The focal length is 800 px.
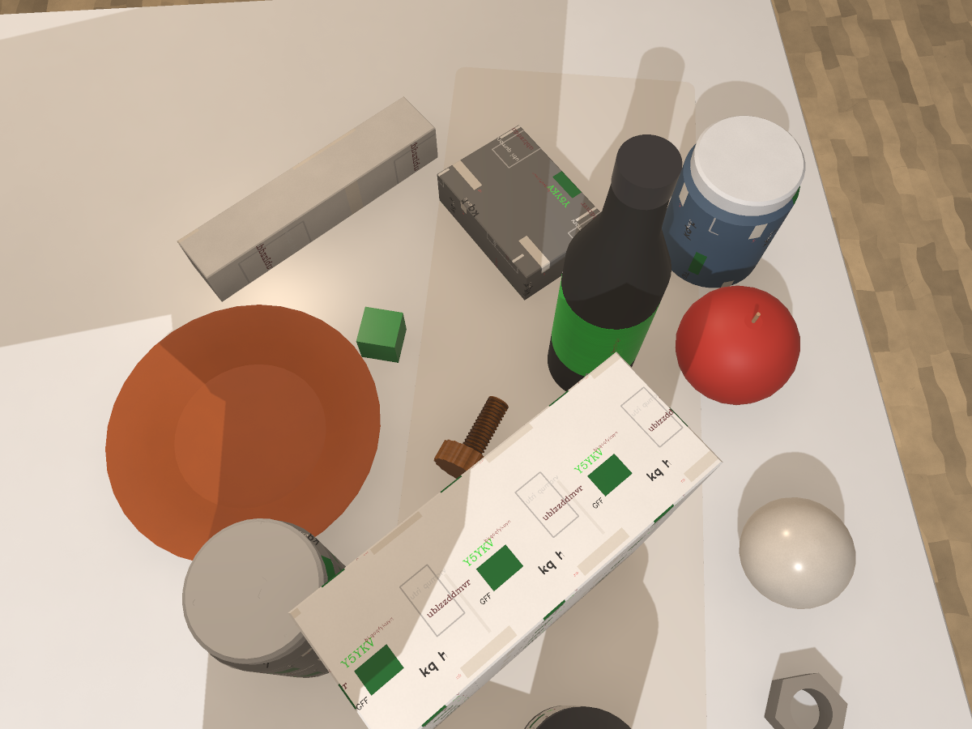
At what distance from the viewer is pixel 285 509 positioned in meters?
0.526

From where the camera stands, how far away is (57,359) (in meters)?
0.577

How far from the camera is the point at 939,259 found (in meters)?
1.347

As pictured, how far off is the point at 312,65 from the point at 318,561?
466 millimetres

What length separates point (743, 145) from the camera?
51.6cm

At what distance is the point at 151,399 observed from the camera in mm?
552

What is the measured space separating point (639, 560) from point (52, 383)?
1.404 ft

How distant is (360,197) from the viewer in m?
0.614

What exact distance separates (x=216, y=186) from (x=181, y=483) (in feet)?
0.796

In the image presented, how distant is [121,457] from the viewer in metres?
0.531

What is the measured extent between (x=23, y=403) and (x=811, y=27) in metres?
1.530

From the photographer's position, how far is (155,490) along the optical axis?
528 mm

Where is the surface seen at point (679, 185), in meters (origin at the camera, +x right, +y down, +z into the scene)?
(0.131, -0.122, 0.542)

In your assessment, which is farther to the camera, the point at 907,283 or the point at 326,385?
the point at 907,283

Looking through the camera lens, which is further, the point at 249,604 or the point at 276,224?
the point at 276,224

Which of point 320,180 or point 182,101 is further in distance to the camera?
point 182,101

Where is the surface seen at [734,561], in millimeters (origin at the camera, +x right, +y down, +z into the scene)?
(162, 129, 522)
